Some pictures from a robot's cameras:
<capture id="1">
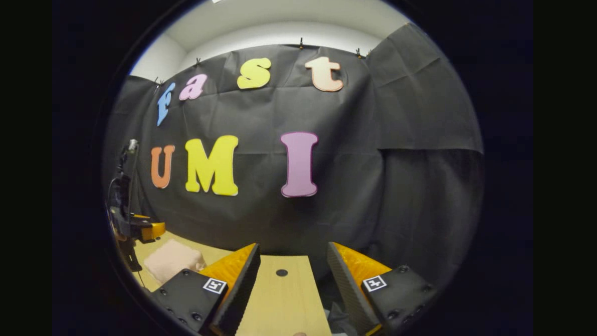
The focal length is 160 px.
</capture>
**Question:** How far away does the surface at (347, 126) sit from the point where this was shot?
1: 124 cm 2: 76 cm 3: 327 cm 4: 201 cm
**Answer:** 2

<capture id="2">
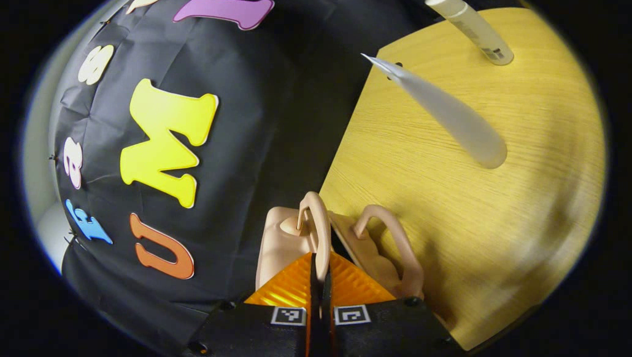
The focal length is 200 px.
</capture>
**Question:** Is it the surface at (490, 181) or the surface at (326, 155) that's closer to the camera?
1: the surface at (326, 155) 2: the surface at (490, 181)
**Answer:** 2

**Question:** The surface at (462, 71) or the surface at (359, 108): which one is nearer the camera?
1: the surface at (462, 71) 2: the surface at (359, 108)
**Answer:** 1

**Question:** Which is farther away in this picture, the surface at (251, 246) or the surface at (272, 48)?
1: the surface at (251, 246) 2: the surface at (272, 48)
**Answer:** 1

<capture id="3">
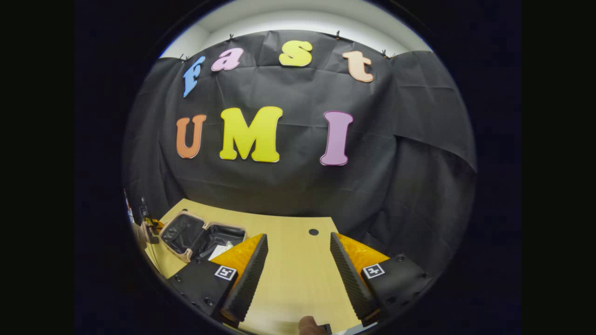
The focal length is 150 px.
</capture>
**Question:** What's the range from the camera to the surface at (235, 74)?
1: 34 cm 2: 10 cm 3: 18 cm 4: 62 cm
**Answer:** 4

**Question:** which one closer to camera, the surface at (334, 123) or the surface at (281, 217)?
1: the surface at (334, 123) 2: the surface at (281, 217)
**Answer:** 1

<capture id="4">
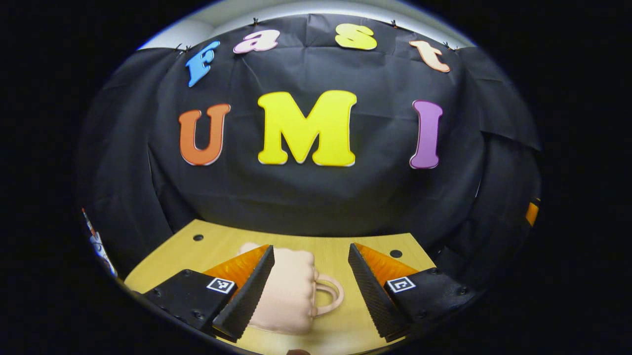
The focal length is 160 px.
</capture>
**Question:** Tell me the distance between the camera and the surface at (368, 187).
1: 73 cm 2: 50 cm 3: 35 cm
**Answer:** 2

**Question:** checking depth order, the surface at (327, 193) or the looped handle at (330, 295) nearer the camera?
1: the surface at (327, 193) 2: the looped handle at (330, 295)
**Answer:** 2

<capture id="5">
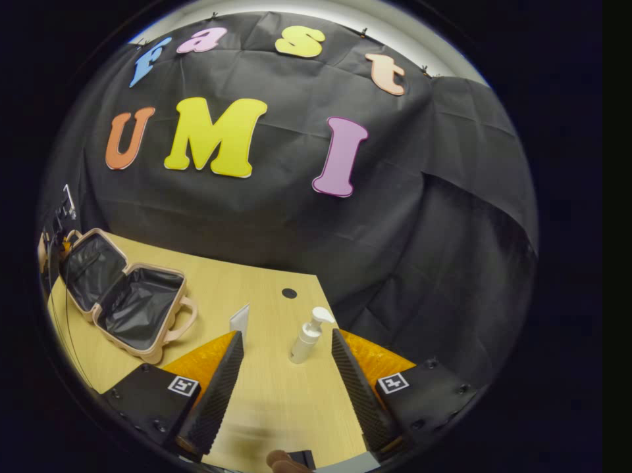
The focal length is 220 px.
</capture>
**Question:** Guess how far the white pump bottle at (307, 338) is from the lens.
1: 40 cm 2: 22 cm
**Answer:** 1

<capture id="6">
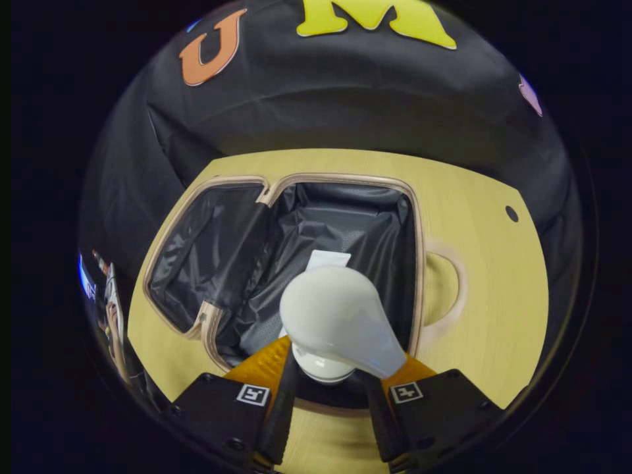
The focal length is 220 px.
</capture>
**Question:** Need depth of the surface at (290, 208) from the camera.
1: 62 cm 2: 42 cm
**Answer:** 2

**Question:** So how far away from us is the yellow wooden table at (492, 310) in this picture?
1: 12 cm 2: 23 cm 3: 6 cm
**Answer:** 2

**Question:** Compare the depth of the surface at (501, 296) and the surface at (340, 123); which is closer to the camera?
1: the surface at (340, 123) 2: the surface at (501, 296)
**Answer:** 2

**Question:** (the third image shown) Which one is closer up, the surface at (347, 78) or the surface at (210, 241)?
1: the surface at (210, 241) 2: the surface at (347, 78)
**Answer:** 1

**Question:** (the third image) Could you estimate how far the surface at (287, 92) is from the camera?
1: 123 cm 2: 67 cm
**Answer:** 2

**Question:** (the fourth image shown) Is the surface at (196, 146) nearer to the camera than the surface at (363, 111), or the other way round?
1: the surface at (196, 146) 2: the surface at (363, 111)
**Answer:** 2

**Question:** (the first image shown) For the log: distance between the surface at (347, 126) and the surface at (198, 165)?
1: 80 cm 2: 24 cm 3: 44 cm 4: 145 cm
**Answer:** 1

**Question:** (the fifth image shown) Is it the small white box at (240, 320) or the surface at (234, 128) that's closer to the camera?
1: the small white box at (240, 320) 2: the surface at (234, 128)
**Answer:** 1

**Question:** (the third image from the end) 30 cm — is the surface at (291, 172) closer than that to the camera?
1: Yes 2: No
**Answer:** 2

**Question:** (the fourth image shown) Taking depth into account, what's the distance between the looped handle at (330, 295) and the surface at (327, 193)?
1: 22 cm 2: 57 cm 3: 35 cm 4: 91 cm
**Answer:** 3

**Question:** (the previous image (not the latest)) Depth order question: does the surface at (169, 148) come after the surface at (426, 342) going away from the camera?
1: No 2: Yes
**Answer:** 1

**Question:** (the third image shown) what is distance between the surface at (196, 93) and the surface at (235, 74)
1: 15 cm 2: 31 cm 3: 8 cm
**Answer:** 2

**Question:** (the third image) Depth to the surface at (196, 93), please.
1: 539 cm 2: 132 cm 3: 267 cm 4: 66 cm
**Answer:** 4

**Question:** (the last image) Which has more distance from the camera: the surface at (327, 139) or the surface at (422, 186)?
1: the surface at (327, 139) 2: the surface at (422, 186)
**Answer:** 1

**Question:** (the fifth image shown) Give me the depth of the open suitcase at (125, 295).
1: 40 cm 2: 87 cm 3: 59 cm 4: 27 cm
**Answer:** 1

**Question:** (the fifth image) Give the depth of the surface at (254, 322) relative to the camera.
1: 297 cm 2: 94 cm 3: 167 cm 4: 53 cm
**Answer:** 4

